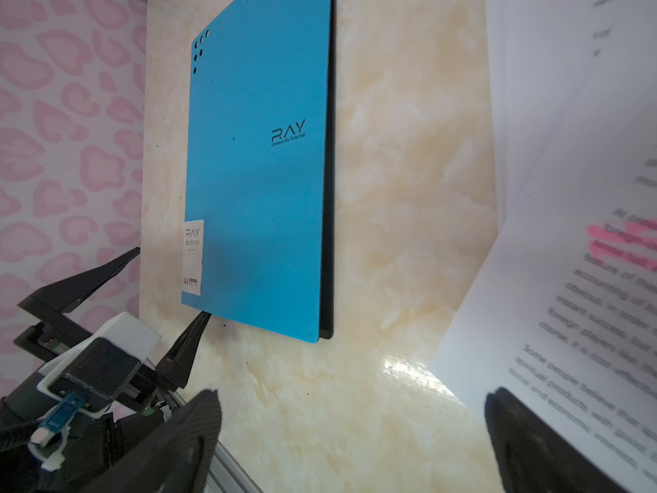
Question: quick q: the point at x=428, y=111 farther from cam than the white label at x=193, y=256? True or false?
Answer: false

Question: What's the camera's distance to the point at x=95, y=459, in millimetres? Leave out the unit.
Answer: 355

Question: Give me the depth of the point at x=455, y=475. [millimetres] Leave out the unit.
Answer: 144

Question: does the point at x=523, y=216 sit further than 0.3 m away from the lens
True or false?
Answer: false

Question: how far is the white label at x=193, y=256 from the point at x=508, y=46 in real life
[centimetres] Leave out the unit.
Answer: 34.8

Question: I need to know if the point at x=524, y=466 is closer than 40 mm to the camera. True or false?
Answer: false

